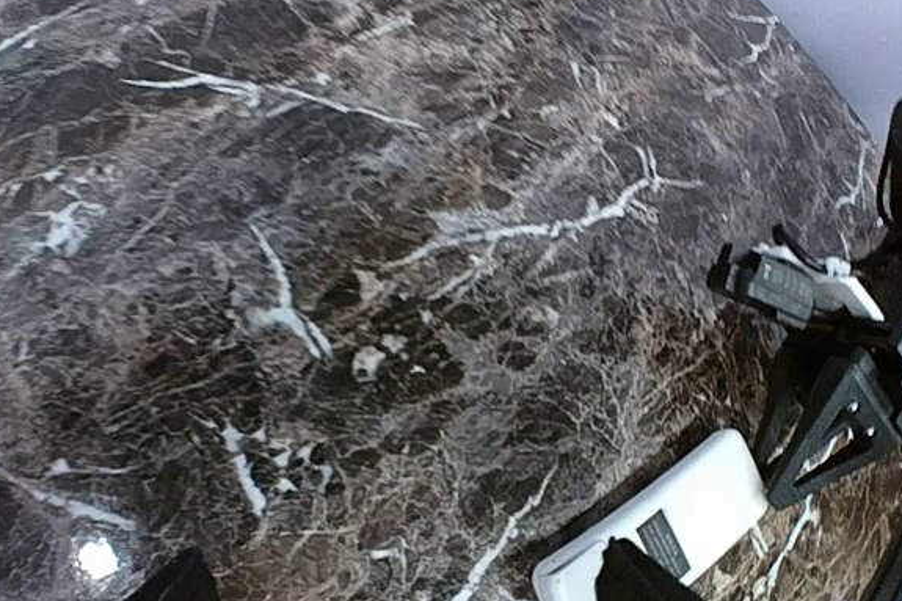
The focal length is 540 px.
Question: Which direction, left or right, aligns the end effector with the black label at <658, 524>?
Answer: Right.

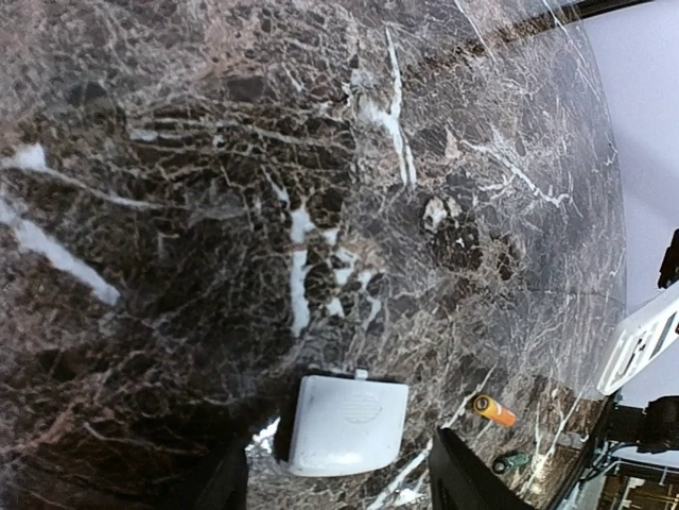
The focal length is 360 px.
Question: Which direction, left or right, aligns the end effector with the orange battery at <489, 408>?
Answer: Right.

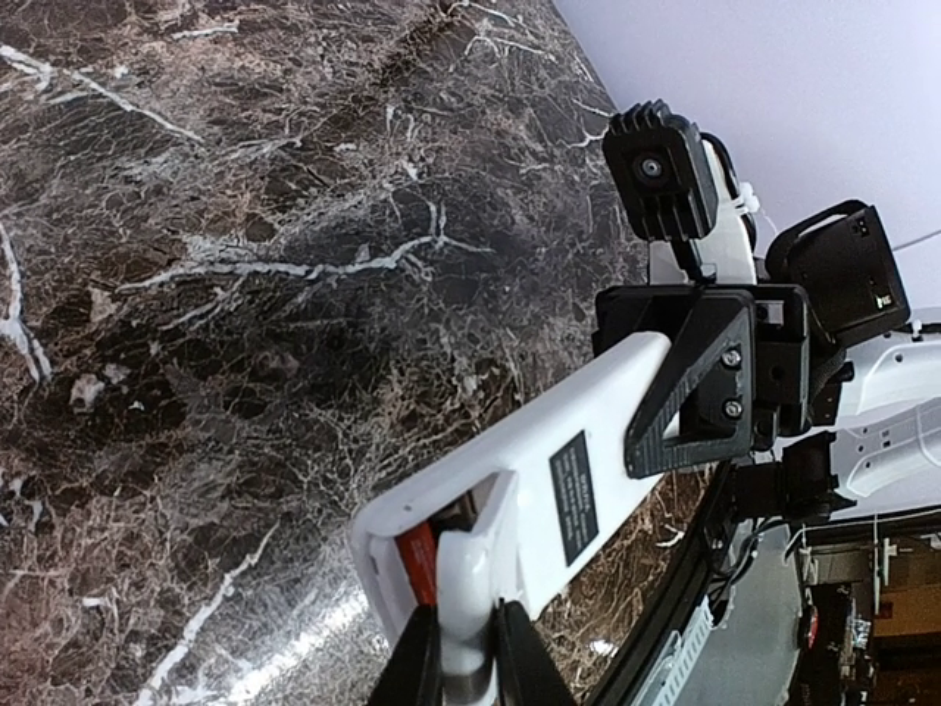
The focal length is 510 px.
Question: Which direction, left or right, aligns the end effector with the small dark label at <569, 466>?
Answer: Right.

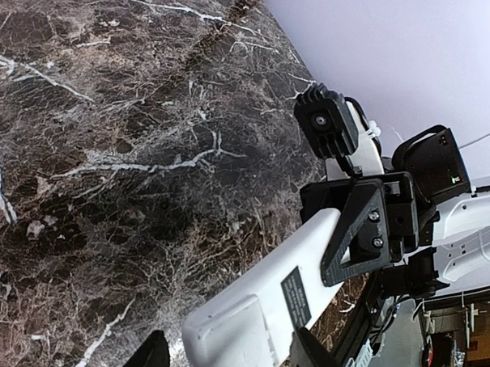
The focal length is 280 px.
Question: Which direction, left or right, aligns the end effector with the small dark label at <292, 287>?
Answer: Right.

